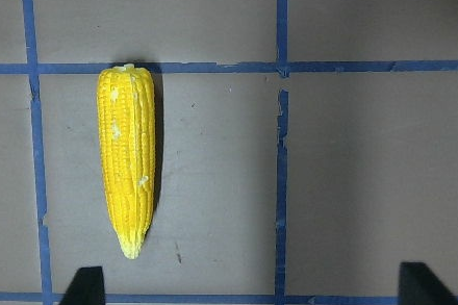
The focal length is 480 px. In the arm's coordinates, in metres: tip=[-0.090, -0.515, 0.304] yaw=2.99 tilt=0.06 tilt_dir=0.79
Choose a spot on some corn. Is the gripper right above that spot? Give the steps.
Corn: pixel (125, 91)
Spot straight below the gripper: (233, 113)
Error right in the image ~ -0.094 m
Error up in the image ~ 0.028 m
Image right, in the arm's axes = (cos(yaw), sin(yaw)) = (cos(2.99), sin(2.99)) = (-0.989, 0.151)
Image up, in the arm's axes = (-sin(yaw), cos(yaw)) = (-0.151, -0.989)
Move = error right * image right + error up * image up = -0.094 * (-0.989, 0.151) + 0.028 * (-0.151, -0.989) = (0.089, -0.042) m
Goal = tip + move = (-0.090, -0.515) + (0.089, -0.042) = (-0.001, -0.557) m
Length of the move = sqrt(0.089**2 + (-0.042)**2) = 0.098 m
Lined up (within 0.02 m)? 0.098 >= 0.02, so no
